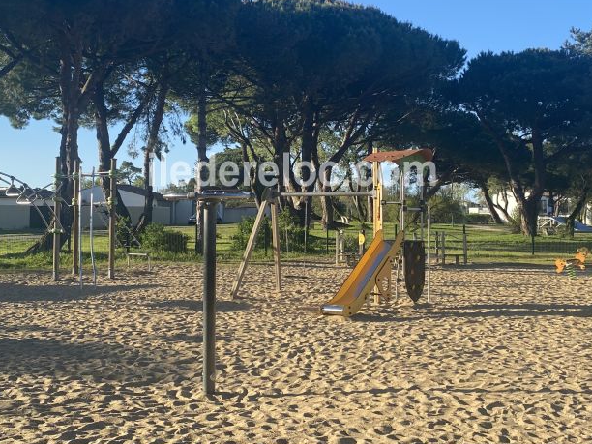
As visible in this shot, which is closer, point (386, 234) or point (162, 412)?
point (162, 412)

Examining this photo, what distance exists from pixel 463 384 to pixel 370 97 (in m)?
28.2

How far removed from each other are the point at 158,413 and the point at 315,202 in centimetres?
4102

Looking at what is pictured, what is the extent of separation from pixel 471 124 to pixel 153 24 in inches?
809

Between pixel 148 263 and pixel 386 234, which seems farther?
pixel 386 234

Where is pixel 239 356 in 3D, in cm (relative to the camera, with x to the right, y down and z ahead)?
(-60, 141, 762)

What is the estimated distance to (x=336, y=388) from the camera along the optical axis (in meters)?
6.31

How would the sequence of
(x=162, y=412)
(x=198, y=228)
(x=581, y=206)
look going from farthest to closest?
(x=581, y=206) > (x=198, y=228) > (x=162, y=412)

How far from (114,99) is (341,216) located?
1614 centimetres

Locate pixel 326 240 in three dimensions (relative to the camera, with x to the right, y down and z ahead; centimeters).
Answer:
(109, 64, 2547)

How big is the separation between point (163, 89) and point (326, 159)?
56.1ft

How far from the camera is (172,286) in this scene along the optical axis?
14273 mm

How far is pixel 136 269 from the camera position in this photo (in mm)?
18185

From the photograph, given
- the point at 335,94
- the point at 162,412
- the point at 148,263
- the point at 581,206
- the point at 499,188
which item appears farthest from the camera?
the point at 499,188

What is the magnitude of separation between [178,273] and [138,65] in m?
13.3

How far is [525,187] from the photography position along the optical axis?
43644 mm

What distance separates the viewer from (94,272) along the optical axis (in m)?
14.2

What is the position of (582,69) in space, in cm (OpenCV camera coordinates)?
(1457, -778, 3555)

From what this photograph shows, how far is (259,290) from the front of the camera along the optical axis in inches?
538

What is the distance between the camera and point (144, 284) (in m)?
14.7

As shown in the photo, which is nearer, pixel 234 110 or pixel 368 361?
pixel 368 361

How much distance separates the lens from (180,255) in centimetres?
2157

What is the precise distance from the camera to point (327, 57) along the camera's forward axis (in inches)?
1160
